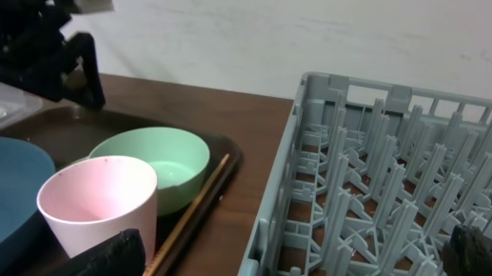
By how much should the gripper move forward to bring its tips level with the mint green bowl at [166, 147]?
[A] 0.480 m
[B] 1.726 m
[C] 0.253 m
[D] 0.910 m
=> C
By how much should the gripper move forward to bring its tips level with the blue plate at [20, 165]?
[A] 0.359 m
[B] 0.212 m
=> B
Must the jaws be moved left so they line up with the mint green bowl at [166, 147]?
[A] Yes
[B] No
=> A
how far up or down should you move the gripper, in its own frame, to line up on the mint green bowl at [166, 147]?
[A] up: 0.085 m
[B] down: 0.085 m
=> B
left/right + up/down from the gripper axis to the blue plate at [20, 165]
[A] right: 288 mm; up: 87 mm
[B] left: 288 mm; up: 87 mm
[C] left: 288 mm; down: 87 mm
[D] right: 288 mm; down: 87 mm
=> C
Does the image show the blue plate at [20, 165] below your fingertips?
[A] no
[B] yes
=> A
